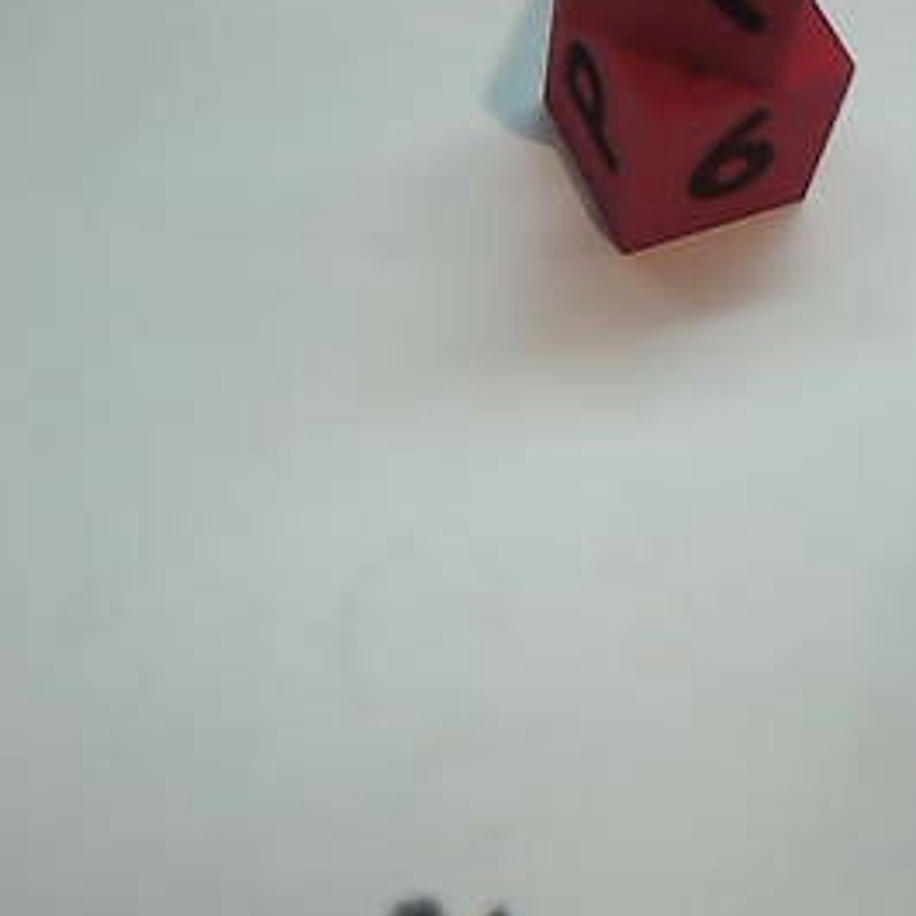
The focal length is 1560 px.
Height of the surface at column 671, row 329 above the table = 0 centimetres
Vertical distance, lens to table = 31 centimetres
